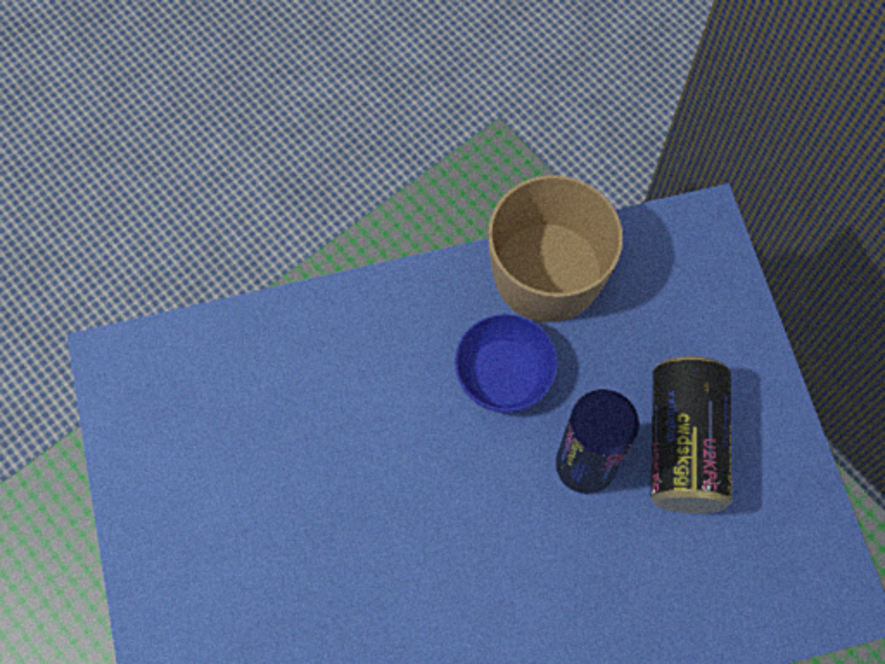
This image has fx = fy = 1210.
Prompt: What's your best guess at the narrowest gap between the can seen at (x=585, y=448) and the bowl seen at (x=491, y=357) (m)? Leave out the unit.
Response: 0.04

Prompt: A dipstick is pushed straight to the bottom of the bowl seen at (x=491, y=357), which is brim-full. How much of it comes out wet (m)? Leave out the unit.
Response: 0.03

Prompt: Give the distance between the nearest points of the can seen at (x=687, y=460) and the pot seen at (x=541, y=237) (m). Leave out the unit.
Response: 0.08

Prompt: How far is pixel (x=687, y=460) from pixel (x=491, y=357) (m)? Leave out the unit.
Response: 0.20

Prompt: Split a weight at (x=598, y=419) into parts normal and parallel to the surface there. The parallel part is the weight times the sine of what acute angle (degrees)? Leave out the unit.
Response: 0

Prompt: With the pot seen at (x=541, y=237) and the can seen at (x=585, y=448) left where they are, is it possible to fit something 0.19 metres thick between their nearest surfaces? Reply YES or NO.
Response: NO

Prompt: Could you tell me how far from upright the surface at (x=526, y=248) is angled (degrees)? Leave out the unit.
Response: 90

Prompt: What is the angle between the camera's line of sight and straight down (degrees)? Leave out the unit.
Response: 21

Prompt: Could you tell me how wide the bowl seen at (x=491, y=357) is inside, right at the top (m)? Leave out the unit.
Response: 0.09

